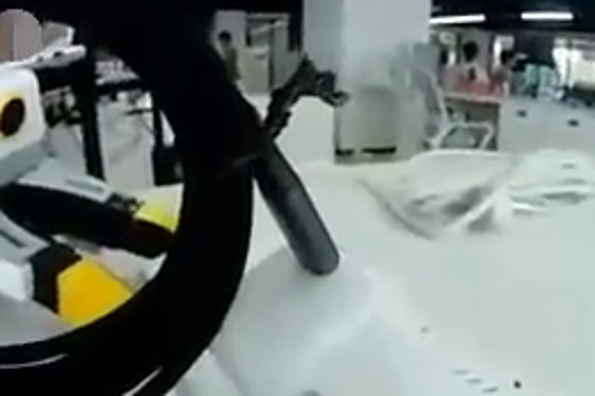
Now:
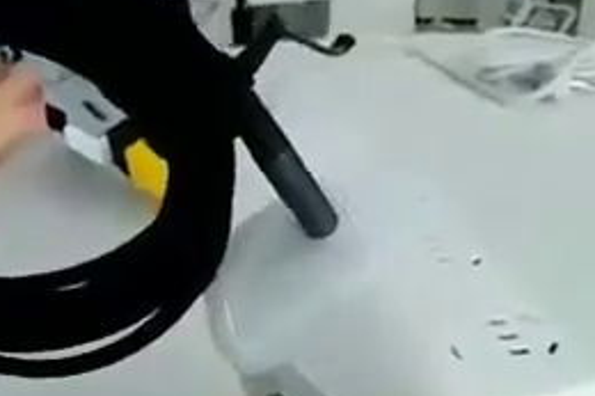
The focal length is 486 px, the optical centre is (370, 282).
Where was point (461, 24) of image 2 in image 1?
[381, 153]
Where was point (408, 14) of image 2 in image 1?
[329, 146]
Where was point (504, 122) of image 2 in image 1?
[443, 263]
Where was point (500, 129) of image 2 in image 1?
[439, 273]
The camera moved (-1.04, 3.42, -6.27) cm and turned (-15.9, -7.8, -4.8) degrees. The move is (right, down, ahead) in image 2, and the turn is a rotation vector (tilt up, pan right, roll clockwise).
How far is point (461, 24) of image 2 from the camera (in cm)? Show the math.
Match in image 1: (381, 153)
Lens distortion: too large to triangulate
Depth ≈ 383.9 cm
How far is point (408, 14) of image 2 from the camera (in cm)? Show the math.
Match in image 1: (329, 146)
Lens distortion: too large to triangulate
Depth ≈ 182.3 cm
